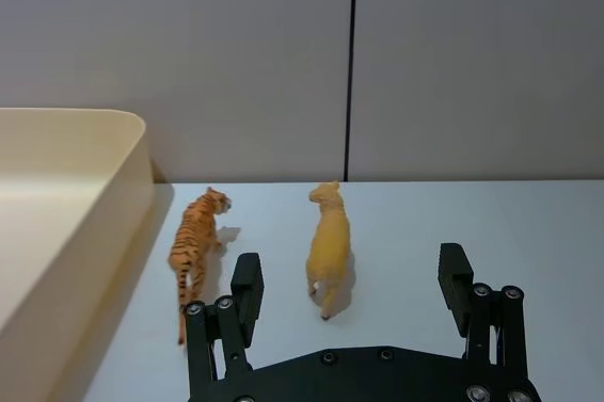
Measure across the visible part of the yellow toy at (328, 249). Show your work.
Actual span ≈ 10.1 cm
Edges: (325, 319), (331, 183)
Span in the image = √((331 - 325)² + (319 - 183)²) = 136 px
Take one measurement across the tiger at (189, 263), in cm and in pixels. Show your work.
Actual span ≈ 2.7 cm
Edges: (169, 256), (206, 270)
Span in the image = √((206 - 169)² + (270 - 256)²) = 40 px
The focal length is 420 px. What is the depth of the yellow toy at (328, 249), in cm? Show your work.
Distance = focal length × actual span / span in the image = 420 × 10.1 / 136 = 31.2 cm
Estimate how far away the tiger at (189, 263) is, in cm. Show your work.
Distance = focal length × actual span / span in the image = 420 × 2.7 / 40 = 28.4 cm
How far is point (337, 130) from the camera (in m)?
0.408
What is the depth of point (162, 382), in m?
0.257
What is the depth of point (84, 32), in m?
0.346
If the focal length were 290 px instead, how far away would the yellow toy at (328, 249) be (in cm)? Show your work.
Distance = focal length × actual span / span in the image = 290 × 10.1 / 136 = 21.5 cm
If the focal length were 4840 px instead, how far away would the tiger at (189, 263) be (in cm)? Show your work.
Distance = focal length × actual span / span in the image = 4840 × 2.7 / 40 = 326.7 cm
